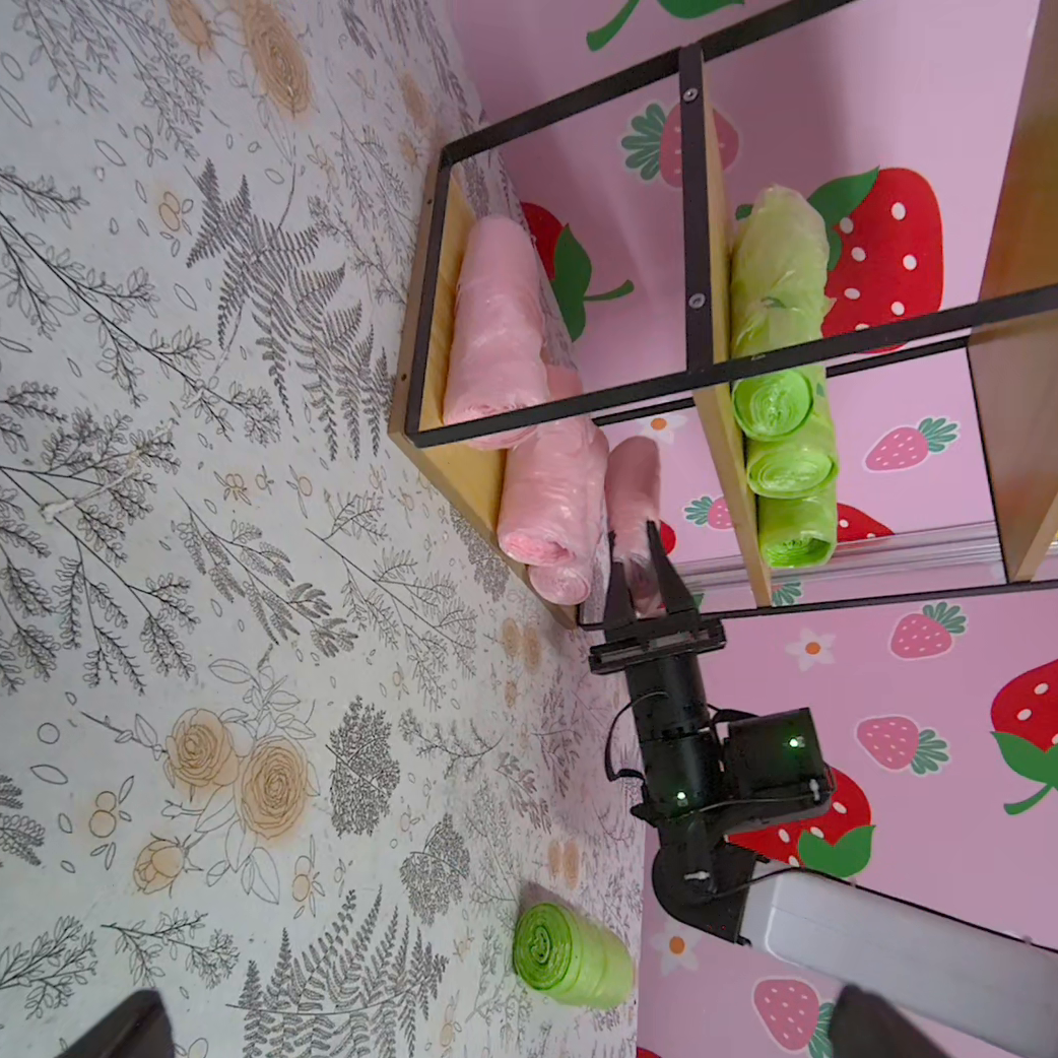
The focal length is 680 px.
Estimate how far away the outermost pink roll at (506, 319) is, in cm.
41.4
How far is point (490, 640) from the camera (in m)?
0.463
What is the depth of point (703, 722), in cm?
47.8
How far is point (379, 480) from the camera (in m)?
0.360
